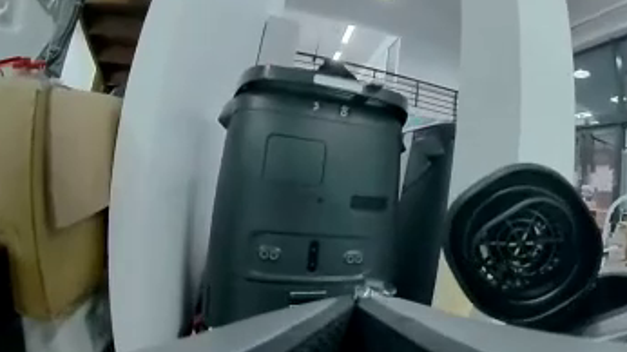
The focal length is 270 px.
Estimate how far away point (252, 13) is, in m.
1.356
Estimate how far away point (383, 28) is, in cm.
596.1
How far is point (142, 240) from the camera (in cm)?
52.5
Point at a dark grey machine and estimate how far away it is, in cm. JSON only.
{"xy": [308, 198], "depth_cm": 71.0}
